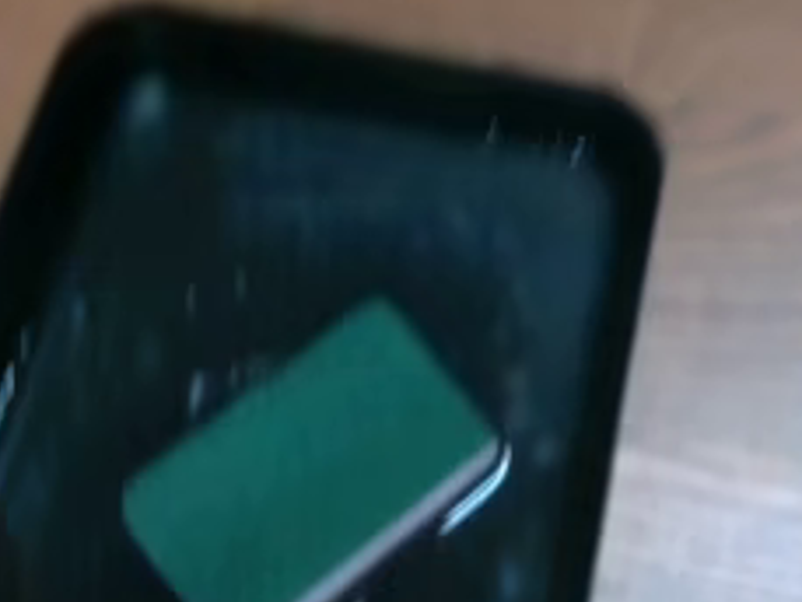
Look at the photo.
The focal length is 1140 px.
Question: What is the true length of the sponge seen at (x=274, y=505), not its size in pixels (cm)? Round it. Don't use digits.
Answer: nine centimetres

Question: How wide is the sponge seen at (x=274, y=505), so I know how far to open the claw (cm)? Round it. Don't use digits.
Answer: six centimetres

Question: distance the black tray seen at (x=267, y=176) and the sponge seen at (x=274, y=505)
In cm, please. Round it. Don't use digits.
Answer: eleven centimetres

